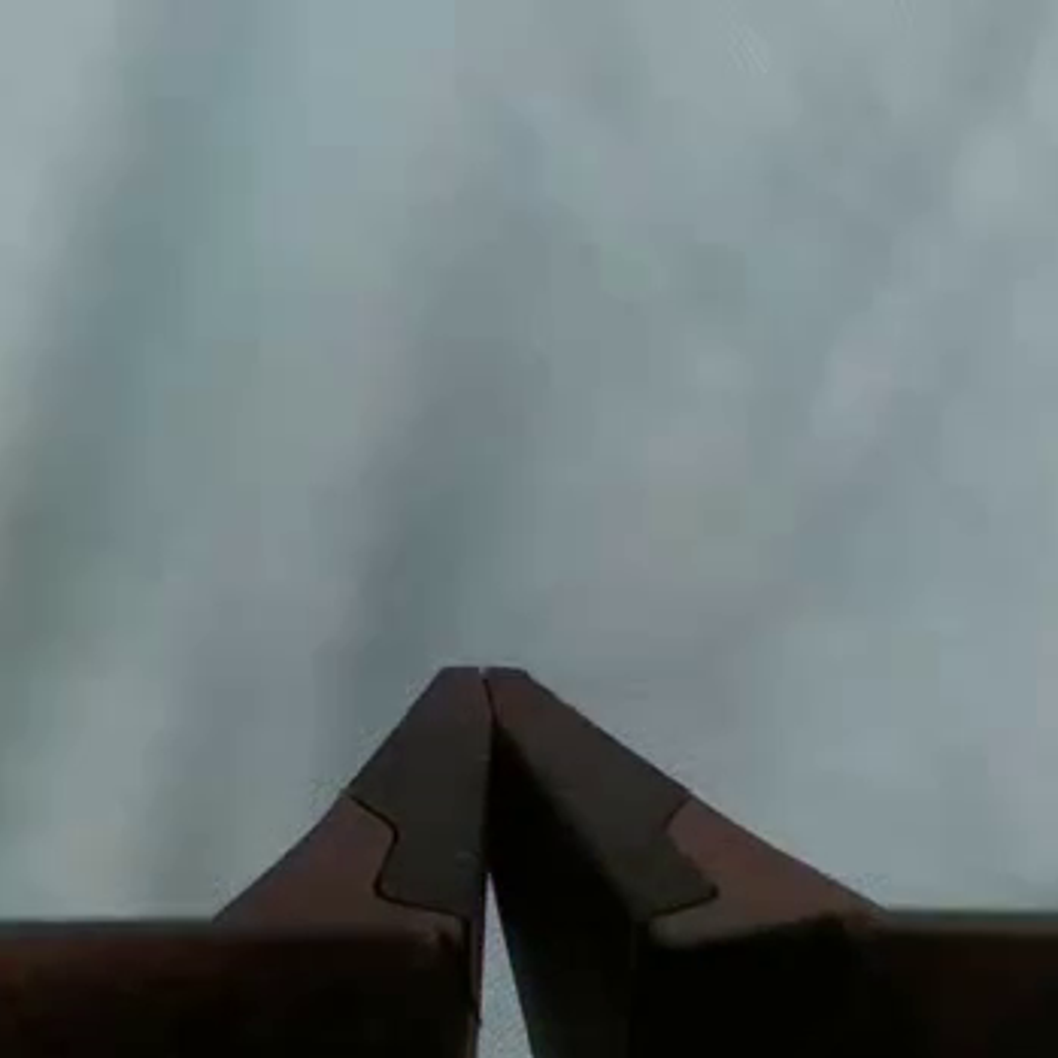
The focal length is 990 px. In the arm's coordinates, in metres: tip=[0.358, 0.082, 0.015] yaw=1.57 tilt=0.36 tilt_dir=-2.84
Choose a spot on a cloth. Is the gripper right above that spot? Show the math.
Cloth: pixel (489, 619)
Where the gripper would land: (502, 688)
Gap right in the picture ≈ -0.002 m
Gap up in the picture ≈ 0.009 m
Picture right, in the arm's axes = (cos(yaw), sin(yaw)) = (cos(1.57), sin(1.57)) = (0.001, 1.000)
Picture up, in the arm's axes = (-sin(yaw), cos(yaw)) = (-1.000, 0.001)
Move = gap right · picture right + gap up · picture up = -0.002 · (0.001, 1.000) + 0.009 · (-1.000, 0.001) = (-0.009, -0.002) m
New position = tip + move = (0.358, 0.082) + (-0.009, -0.002) = (0.349, 0.080) m
Distance to move = √((-0.009)² + (-0.002)²) = 0.009 m
Lined up (within 0.02 m)? 0.009 < 0.02, so yes
